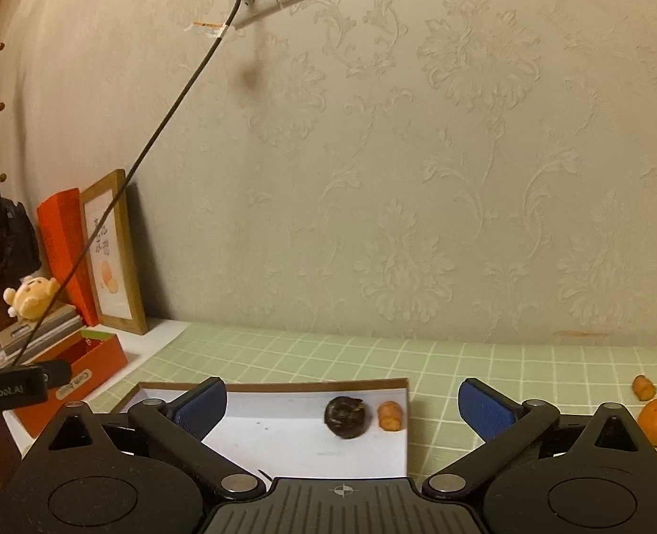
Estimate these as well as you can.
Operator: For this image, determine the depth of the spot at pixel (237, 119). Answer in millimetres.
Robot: 480 millimetres
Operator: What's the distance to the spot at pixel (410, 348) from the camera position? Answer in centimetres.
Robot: 41.5 centimetres
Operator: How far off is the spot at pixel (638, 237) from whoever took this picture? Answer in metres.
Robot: 0.284 metres
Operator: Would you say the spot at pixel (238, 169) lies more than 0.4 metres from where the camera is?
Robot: Yes
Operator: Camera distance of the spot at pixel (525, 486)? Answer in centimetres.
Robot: 4.8 centimetres
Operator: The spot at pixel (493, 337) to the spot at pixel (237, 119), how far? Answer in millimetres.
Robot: 462 millimetres
